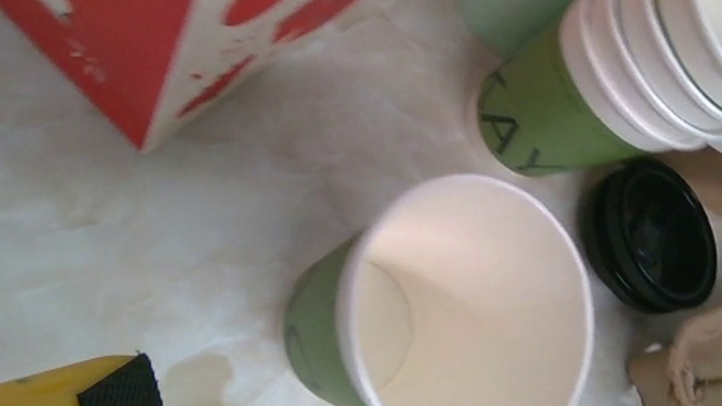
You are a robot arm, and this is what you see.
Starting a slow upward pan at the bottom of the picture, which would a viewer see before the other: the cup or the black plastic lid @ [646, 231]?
the cup
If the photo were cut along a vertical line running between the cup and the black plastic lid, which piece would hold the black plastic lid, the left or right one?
right
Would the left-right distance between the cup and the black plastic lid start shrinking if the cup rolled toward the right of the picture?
yes
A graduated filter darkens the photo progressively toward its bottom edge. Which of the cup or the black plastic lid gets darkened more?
the cup
